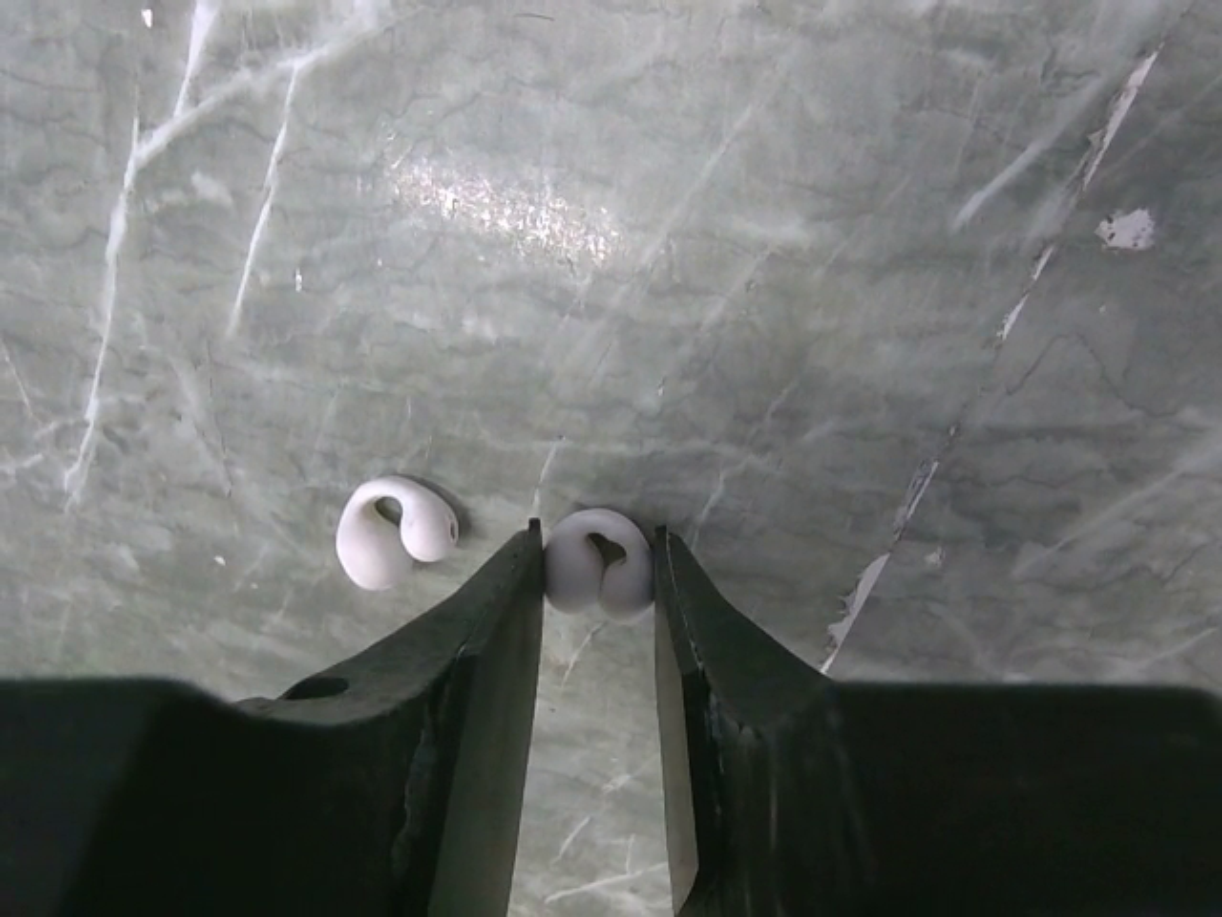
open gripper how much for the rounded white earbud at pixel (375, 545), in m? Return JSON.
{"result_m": 0.026}
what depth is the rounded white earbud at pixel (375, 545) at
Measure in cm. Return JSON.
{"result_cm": 16.3}
